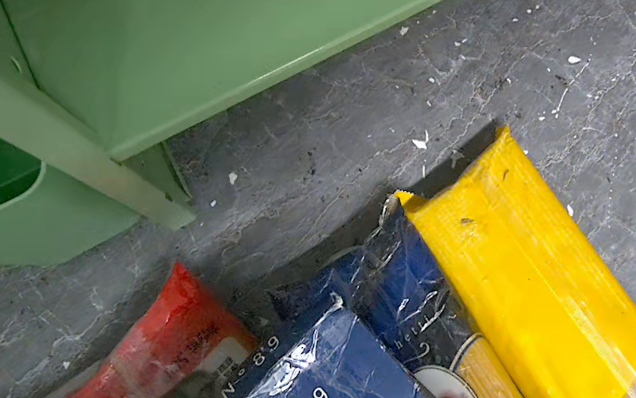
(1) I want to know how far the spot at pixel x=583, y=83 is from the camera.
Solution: 33.5 cm
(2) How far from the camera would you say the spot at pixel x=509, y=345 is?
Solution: 28.9 cm
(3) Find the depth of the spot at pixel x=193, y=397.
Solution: 9.7 cm
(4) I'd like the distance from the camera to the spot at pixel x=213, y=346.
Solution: 30.0 cm
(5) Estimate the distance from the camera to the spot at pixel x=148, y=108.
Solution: 22.3 cm
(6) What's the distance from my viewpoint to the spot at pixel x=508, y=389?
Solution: 28.4 cm
